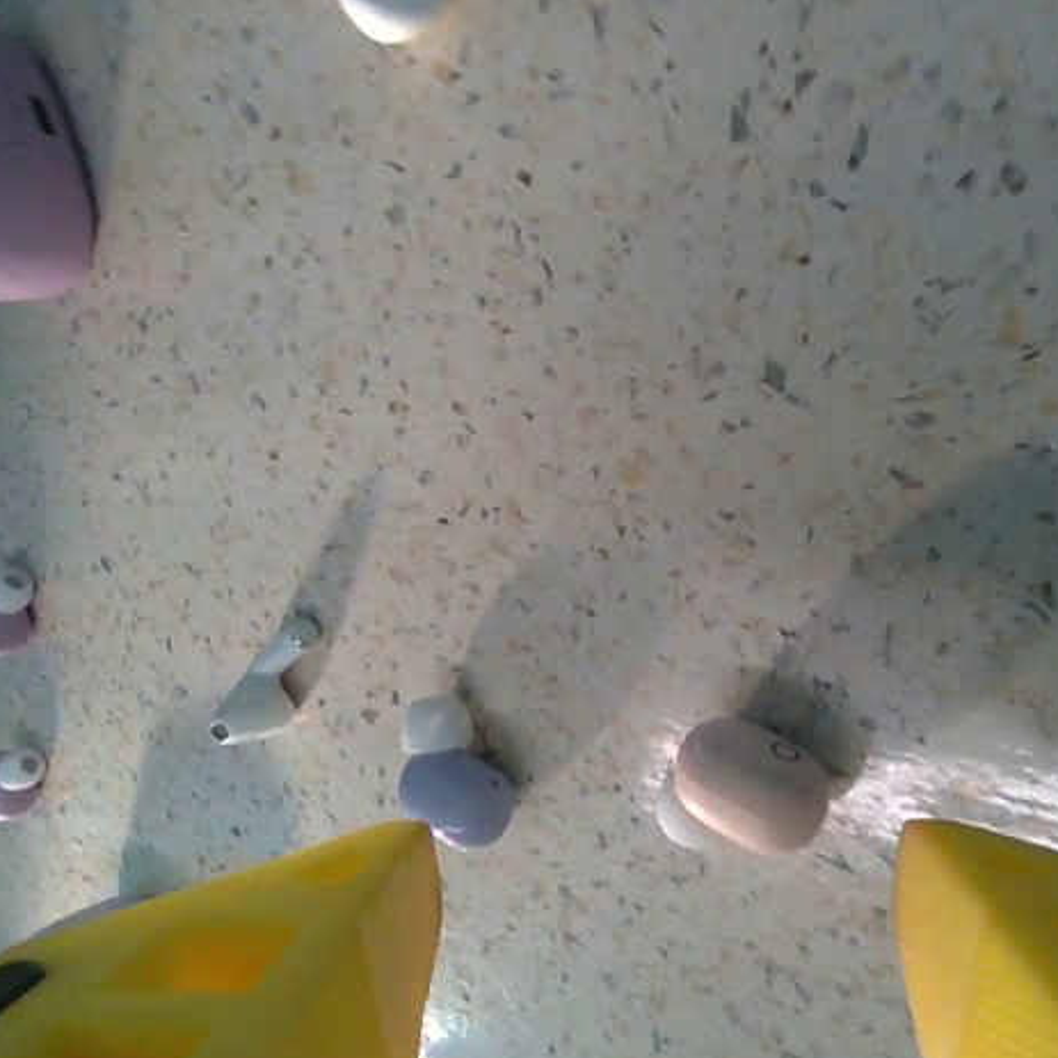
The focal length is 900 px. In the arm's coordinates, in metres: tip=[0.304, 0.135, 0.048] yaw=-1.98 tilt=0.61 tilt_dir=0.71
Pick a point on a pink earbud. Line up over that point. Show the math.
Pink earbud: at (757, 782)
Going straight down, the gripper lands at: (777, 764)
Error right in the picture ≈ -0.002 m
Error up in the picture ≈ -0.002 m
Picture right, in the arm's axes = (cos(yaw), sin(yaw)) = (cos(-1.98), sin(-1.98)) = (-0.398, -0.917)
Picture up, in the arm's axes = (-sin(yaw), cos(yaw)) = (0.917, -0.398)
Move = error right × picture right + error up × picture up = -0.002 × (-0.398, -0.917) + (-0.002) × (0.917, -0.398) = (-0.001, 0.003) m
New position = tip + move = (0.304, 0.135) + (-0.001, 0.003) = (0.303, 0.138) m
Length of the move = √((-0.001)² + 0.003²) = 0.003 m
Lined up before moving (within 0.02 m)? 0.003 < 0.02, so yes
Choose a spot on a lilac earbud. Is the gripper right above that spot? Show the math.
Lilac earbud: at (455, 787)
Going straight down, the gripper lands at: (777, 764)
Error right in the picture ≈ -0.058 m
Error up in the picture ≈ -0.019 m
Picture right, in the arm's axes = (cos(yaw), sin(yaw)) = (cos(-1.98), sin(-1.98)) = (-0.398, -0.917)
Picture up, in the arm's axes = (-sin(yaw), cos(yaw)) = (0.917, -0.398)
Move = error right × picture right + error up × picture up = -0.058 × (-0.398, -0.917) + (-0.019) × (0.917, -0.398) = (0.006, 0.061) m
New position = tip + move = (0.304, 0.135) + (0.006, 0.061) = (0.310, 0.196) m
Length of the move = √(0.006² + 0.061²) = 0.061 m
Lined up (within 0.02 m)? 0.061 ≥ 0.02, so no
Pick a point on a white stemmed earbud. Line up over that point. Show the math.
White stemmed earbud: at (263, 704)
Going straight down, the gripper lands at: (777, 764)
Error right in the picture ≈ -0.117 m
Error up in the picture ≈ -0.018 m (measured in the arm's xy plane; from this camera angle, the point appears above the landing spot)
Picture right, in the arm's axes = (cos(yaw), sin(yaw)) = (cos(-1.98), sin(-1.98)) = (-0.398, -0.917)
Picture up, in the arm's axes = (-sin(yaw), cos(yaw)) = (0.917, -0.398)
Move = error right × picture right + error up × picture up = -0.117 × (-0.398, -0.917) + (-0.018) × (0.917, -0.398) = (0.030, 0.114) m
New position = tip + move = (0.304, 0.135) + (0.030, 0.114) = (0.334, 0.249) m
Length of the move = √(0.030² + 0.114²) = 0.118 m
Lined up before moving (within 0.02 m)? 0.118 ≥ 0.02, so no
